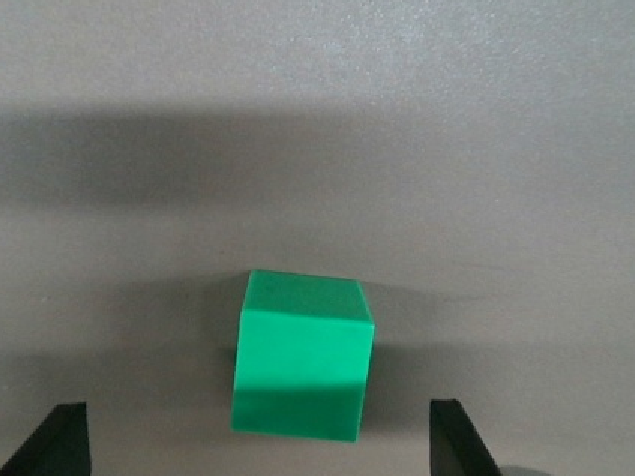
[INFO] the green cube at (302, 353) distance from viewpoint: 14.3 centimeters
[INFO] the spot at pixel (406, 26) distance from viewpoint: 15.8 centimeters
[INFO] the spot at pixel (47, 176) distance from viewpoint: 16.6 centimeters
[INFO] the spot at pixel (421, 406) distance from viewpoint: 19.0 centimeters
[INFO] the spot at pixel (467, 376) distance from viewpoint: 18.8 centimeters
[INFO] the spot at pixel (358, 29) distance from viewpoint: 15.8 centimeters
